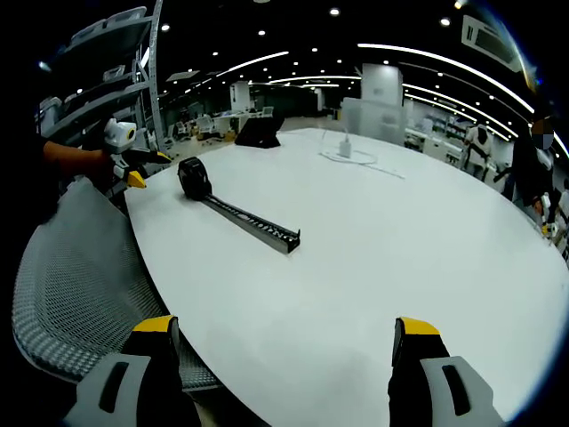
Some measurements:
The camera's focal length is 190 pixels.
From where the picture was taken, point [385, 231] is about 26.8 cm away.
Point [364, 320] is at a depth of 16.0 cm.
Measured in 3D, the distance from point [394, 304] to point [385, 231] is 13.0 cm.
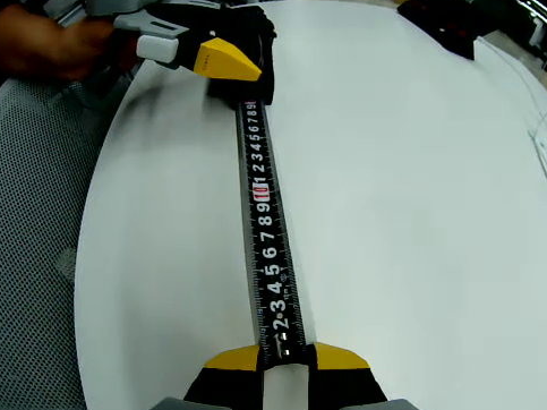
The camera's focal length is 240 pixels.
From where the picture was taken, point [290, 339] is about 10.2 cm away.
Point [332, 116] is at a depth of 19.7 cm.
Measured in 3D, the distance from point [290, 339] to point [332, 116] is 17.7 cm.
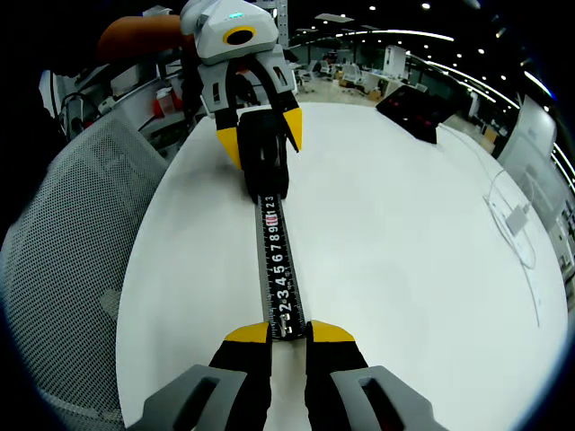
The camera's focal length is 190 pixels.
From where the picture was taken, point [425, 365] is about 9.5 cm away.
Point [218, 99] is at a depth of 15.5 cm.
Measured in 3D, the distance from point [424, 142] to point [368, 360] is 45.5 cm.
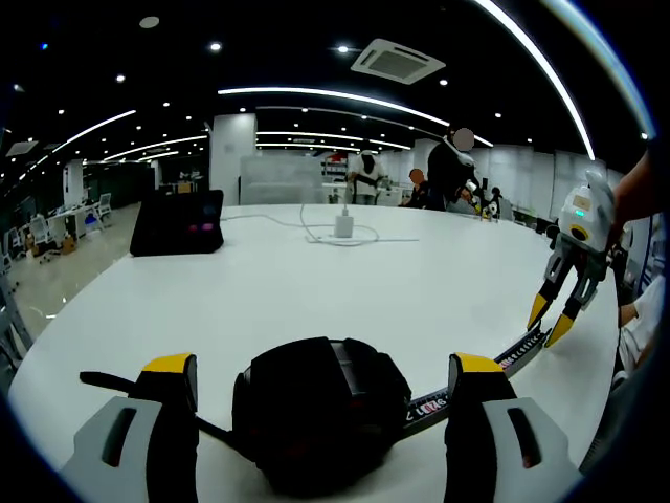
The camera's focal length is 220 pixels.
From where the picture was taken, point [385, 84] is about 297.9 cm away.
Point [200, 410] is at a depth of 11.6 cm.
Measured in 3D, the distance from point [200, 410] to point [385, 84] is 438.7 cm.
